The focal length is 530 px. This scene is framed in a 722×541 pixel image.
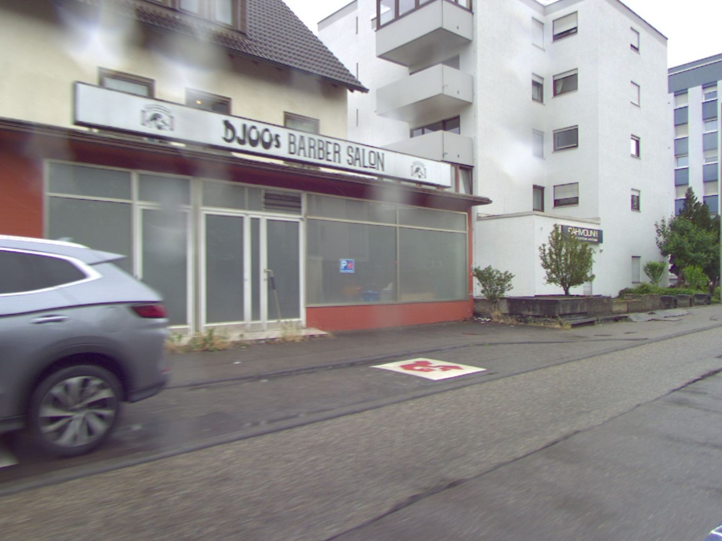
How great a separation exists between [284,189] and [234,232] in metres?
1.54

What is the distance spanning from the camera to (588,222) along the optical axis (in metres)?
25.4

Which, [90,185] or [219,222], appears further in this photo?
[219,222]

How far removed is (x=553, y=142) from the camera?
28.2 m

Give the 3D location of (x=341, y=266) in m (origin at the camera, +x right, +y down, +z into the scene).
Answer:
(-0.45, -0.09, 12.04)

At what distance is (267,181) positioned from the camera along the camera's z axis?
35.0ft

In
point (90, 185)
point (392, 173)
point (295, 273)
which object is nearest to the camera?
point (90, 185)

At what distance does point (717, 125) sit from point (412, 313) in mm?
50433

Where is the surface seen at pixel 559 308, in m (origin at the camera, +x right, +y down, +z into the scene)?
(4.89, 0.92, 13.86)

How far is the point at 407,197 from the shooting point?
44.8 ft

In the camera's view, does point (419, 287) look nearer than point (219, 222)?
No

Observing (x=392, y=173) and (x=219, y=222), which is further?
(x=392, y=173)

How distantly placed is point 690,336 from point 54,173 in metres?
13.4

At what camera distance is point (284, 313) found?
1086 cm

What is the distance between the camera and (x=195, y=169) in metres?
9.53

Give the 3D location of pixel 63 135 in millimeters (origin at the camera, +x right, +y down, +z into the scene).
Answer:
(-4386, -1914, 7400)

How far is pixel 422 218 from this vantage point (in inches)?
552

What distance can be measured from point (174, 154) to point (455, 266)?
8870 mm

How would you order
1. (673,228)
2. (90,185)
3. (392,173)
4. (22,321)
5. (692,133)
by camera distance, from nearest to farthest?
1. (22,321)
2. (90,185)
3. (392,173)
4. (673,228)
5. (692,133)

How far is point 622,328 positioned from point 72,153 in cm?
1260

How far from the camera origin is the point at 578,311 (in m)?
14.3

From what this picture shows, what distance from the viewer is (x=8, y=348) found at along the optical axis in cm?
352

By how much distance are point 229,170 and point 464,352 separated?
17.8 ft
